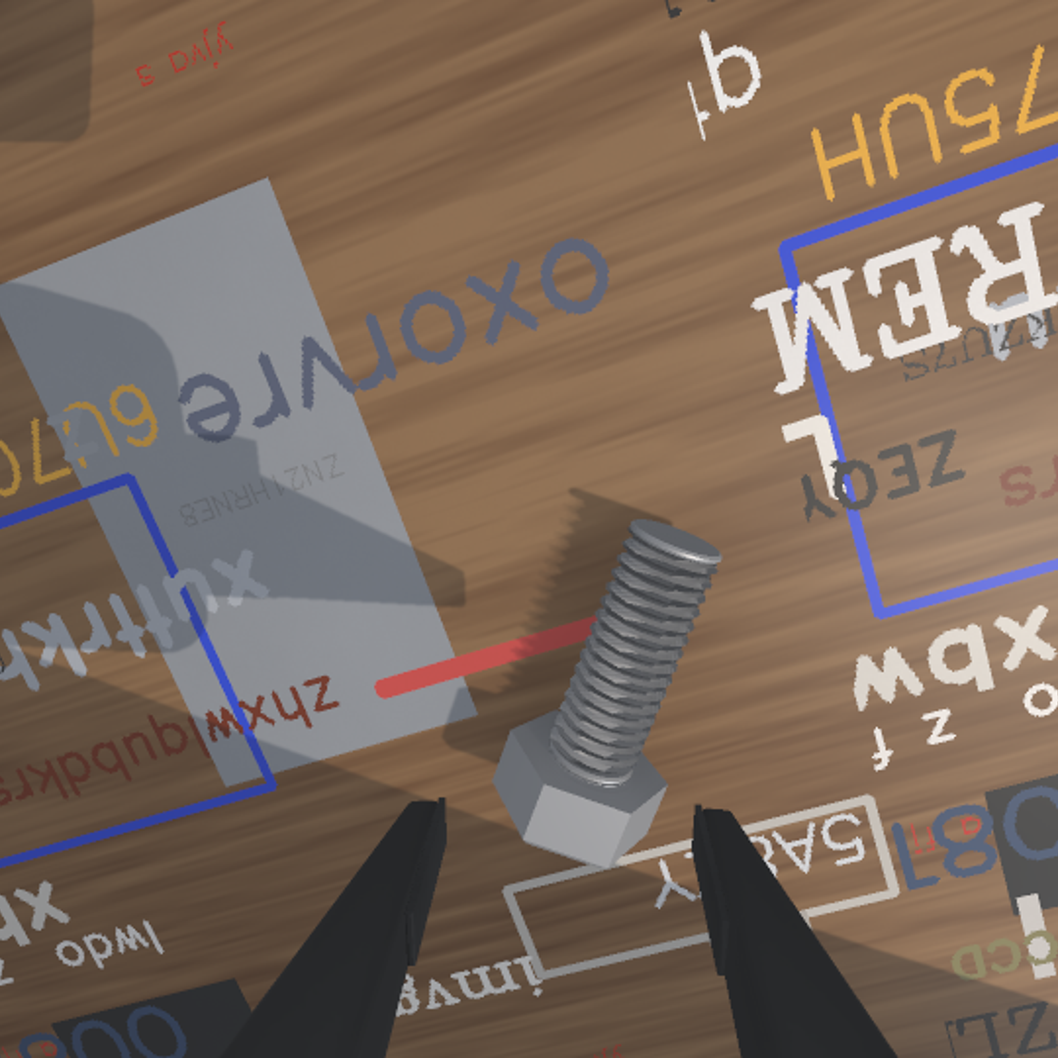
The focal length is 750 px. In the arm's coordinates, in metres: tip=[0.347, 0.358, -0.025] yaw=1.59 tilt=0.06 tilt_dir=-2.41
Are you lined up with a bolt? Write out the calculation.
Bolt: pixel (610, 706)
Where the gripper would land: (582, 672)
Gap right in the picture ~ 0.006 m
Gap up in the picture ~ -0.004 m
Picture right, in the arm's axes = (cos(yaw), sin(yaw)) = (cos(1.59), sin(1.59)) = (-0.019, 1.000)
Picture up, in the arm's axes = (-sin(yaw), cos(yaw)) = (-1.000, -0.019)
Move = gap right * picture right + gap up * picture up = 0.006 * (-0.019, 1.000) + (-0.004) * (-1.000, -0.019) = (0.004, 0.006) m
Target = tip + move = (0.347, 0.358) + (0.004, 0.006) = (0.351, 0.364) m
Length of the move = sqrt(0.004**2 + 0.006**2) = 0.007 m
Lined up (within 0.02 m)? 0.007 < 0.02, so yes
